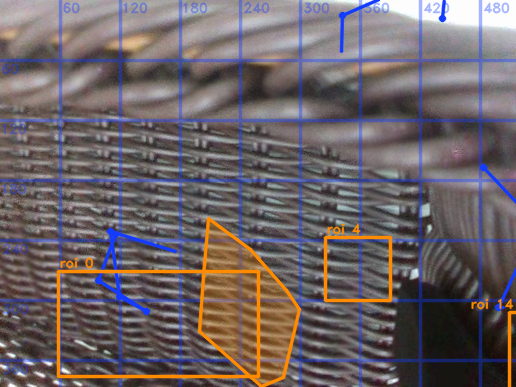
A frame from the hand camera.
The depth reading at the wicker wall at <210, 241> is 20.1 cm.
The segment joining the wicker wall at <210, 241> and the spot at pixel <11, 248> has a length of 9.9 cm.
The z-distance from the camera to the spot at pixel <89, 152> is 20.1 cm.
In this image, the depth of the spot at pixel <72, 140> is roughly 20.1 cm.
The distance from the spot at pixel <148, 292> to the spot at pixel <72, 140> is 7.4 cm.
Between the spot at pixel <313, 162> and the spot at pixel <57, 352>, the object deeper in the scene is the spot at pixel <57, 352>.
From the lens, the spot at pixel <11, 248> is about 23.0 cm away.
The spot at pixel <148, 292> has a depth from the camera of 22.0 cm.
